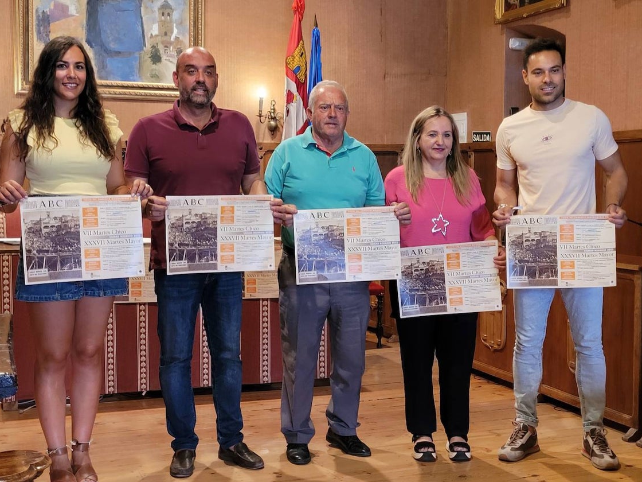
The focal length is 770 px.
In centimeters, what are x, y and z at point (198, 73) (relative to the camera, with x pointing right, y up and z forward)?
(-45, 62, 285)

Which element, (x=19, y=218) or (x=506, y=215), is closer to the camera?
(x=506, y=215)

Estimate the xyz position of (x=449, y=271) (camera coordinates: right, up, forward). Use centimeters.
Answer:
(52, -12, 310)

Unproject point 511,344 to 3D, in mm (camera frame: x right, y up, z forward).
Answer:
(1126, -611, 4559)

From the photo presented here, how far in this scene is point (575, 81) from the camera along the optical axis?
5.69 m

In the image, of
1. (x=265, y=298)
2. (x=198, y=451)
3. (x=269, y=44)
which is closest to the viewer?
(x=198, y=451)

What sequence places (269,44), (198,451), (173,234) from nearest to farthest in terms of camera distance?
(173,234) < (198,451) < (269,44)

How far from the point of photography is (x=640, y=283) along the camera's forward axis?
364 cm

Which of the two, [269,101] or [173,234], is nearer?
[173,234]

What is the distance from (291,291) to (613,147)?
144cm

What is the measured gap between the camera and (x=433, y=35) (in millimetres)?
7282

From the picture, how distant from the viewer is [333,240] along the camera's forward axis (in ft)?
9.87

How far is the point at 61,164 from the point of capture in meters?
2.63

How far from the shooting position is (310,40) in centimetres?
692

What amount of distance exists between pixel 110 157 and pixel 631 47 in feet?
12.5

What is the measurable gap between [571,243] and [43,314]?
201cm

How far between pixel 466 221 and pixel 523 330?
1.78 feet

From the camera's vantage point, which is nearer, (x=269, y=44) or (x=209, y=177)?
(x=209, y=177)

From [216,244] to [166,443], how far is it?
117 cm

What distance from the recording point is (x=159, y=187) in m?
2.91

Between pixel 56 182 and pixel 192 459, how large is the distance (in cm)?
124

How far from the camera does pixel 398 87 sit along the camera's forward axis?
727cm

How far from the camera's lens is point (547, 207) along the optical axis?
3.16m
